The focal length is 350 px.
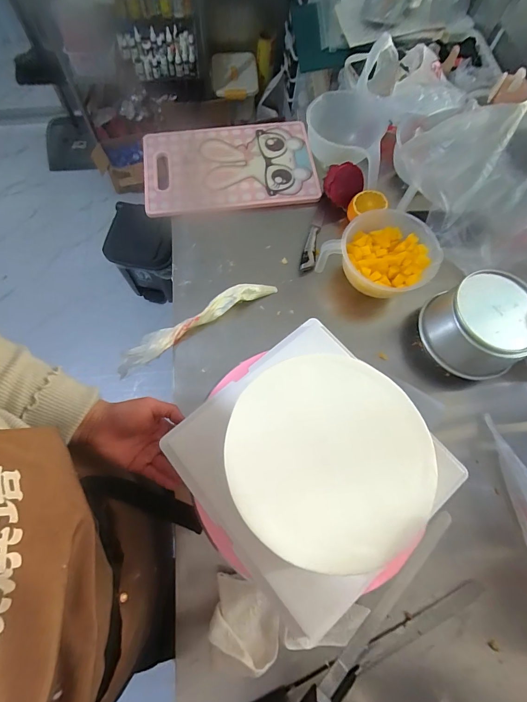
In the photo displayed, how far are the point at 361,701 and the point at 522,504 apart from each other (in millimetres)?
403

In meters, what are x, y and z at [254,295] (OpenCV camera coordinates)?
(-0.019, -0.102, 0.628)

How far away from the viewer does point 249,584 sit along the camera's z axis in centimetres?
47.9

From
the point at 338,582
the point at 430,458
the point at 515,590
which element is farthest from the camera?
the point at 515,590

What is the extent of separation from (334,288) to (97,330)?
1167 millimetres

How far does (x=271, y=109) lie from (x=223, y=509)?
1621mm

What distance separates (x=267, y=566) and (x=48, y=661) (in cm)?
21.8

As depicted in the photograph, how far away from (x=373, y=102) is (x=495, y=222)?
1.106 feet

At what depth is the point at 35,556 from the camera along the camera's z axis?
23.9 centimetres

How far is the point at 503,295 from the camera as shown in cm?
55.2

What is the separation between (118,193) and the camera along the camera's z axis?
1513 mm

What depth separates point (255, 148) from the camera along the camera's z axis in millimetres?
740

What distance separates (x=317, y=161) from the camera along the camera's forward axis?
0.73 meters

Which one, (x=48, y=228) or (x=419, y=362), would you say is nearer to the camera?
(x=419, y=362)

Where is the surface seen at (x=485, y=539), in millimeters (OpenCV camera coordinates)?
(433, 368, 746)

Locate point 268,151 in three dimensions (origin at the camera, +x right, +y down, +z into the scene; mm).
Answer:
(8, -436, 745)

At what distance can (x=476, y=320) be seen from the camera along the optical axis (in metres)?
0.54

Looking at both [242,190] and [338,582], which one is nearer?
[338,582]

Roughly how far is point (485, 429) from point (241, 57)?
1.69 m

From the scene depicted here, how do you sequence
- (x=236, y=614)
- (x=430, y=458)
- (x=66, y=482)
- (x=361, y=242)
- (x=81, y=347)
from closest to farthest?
(x=66, y=482)
(x=430, y=458)
(x=236, y=614)
(x=361, y=242)
(x=81, y=347)

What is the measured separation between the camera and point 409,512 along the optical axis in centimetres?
33.7

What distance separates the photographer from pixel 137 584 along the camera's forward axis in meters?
0.40

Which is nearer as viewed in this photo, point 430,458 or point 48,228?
point 430,458
